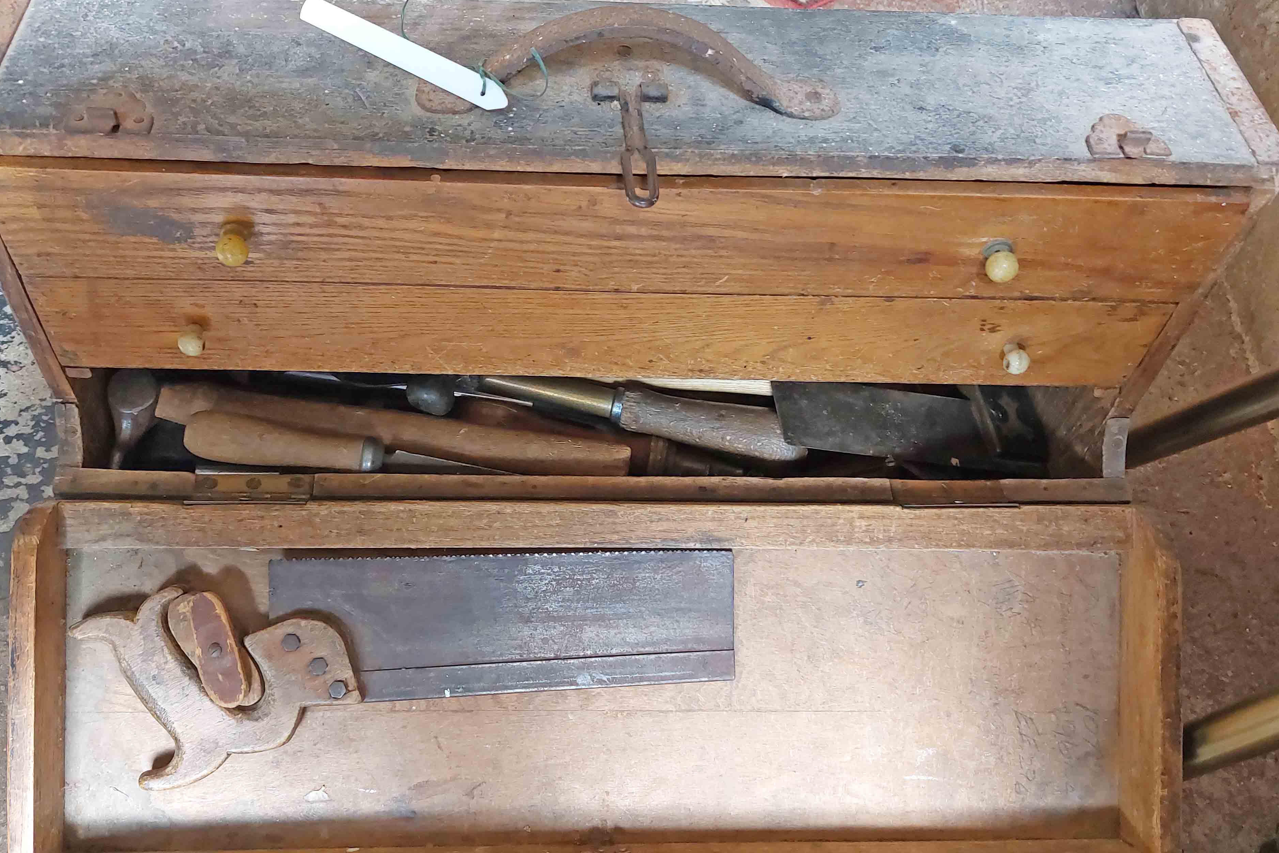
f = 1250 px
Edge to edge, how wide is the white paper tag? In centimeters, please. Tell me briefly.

The width across the white paper tag works out to 1.6 centimeters.

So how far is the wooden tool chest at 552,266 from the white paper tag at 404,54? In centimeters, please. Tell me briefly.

The wooden tool chest at 552,266 and the white paper tag at 404,54 are 15.4 centimeters apart.

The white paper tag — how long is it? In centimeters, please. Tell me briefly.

The object referred to as the white paper tag is roughly 13.6 centimeters long.

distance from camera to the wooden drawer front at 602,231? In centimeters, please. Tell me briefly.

The camera is separated from the wooden drawer front at 602,231 by 76.2 centimeters.

